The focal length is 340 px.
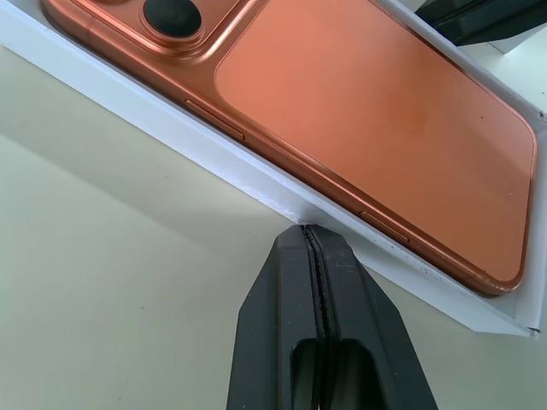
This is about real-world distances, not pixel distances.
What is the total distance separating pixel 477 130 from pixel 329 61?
0.191 feet

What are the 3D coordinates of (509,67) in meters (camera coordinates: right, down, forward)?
(0.133, -0.078, 0.188)

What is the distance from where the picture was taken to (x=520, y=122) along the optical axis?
0.126m

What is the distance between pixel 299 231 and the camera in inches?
3.48

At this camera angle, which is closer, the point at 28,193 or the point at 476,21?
the point at 28,193

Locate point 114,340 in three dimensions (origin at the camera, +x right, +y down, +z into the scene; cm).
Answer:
(-3.8, 3.2, 8.0)

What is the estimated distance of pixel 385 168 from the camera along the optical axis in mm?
94

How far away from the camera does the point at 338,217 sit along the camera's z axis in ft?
0.288

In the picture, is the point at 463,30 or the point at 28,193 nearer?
the point at 28,193

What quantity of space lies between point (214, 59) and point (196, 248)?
5.0 cm

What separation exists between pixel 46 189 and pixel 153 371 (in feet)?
0.174

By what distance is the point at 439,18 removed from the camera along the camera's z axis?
0.125m

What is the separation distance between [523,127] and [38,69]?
163 mm

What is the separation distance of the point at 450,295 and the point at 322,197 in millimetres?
50

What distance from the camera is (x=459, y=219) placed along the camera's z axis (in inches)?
3.80

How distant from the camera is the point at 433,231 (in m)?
0.092

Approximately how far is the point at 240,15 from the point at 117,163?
53 mm

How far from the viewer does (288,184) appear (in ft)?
0.281

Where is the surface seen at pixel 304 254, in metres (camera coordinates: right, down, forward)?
(0.007, 0.011, 0.073)

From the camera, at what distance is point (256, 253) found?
99mm
